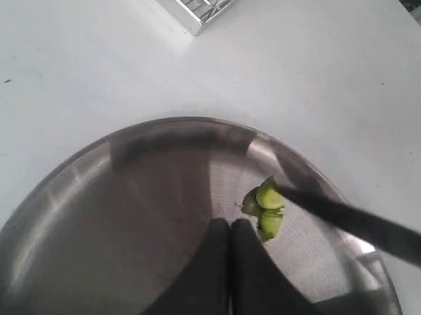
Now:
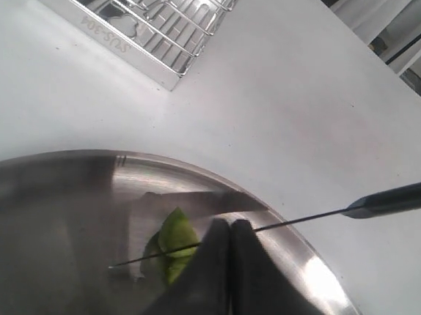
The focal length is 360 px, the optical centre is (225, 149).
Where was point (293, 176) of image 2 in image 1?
[289, 124]
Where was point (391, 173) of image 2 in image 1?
[402, 148]
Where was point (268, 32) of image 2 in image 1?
[309, 4]
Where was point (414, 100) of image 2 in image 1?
out of view
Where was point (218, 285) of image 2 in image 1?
on the gripper
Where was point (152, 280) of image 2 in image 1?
[140, 155]
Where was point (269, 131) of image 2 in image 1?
[278, 84]
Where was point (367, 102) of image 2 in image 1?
[402, 84]
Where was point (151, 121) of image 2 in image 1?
[172, 54]
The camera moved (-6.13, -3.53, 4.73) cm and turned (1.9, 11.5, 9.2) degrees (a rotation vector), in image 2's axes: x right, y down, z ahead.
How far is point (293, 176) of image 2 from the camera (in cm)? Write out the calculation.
Match in image 1: (289, 124)
Lens distortion: small
Without the rotation = (289, 124) rotated by (-1.9, -11.5, -9.2) degrees = (213, 132)
Parallax in x = 213 - 293 = -80 px
Pixels from centre = 213 - 225 = -12 px
Depth = (focal length · move right - pixels from centre · move ahead) / parallax = (360 · (-6.13) - (-12) · 4.73) / (-80) = (-2206.8 - (-56.76)) / (-80) = -2150.04 / (-80) = 26.9 cm
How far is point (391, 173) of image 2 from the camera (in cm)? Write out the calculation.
Match in image 1: (402, 148)
Lens distortion: small
Without the rotation = (402, 148) rotated by (-1.9, -11.5, -9.2) degrees = (318, 139)
Parallax in x = 318 - 391 = -73 px
Pixels from centre = 318 - 225 = 93 px
Depth = (focal length · move right - pixels from centre · move ahead) / parallax = (360 · (-6.13) - 93 · 4.73) / (-73) = (-2206.8 - 439.89) / (-73) = -2646.69 / (-73) = 36.3 cm
